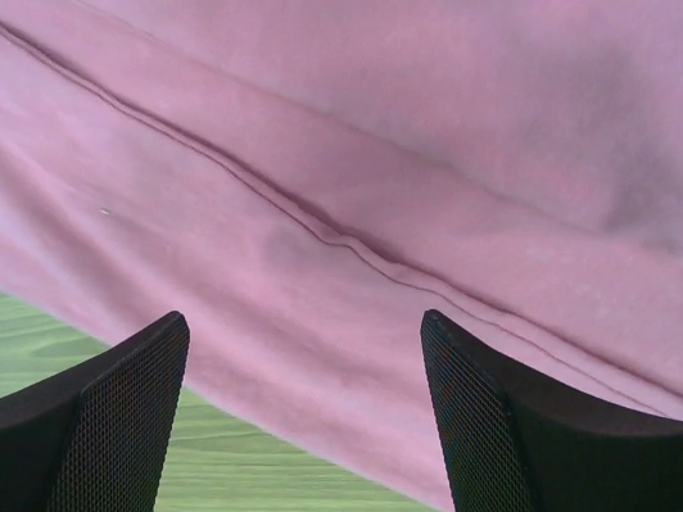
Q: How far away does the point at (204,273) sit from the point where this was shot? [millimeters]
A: 207
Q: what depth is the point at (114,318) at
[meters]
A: 0.227
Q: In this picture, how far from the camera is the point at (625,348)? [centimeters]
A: 19.1
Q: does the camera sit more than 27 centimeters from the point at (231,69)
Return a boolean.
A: False
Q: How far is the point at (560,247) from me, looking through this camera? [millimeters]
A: 175
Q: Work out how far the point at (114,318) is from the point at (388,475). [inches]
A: 6.1
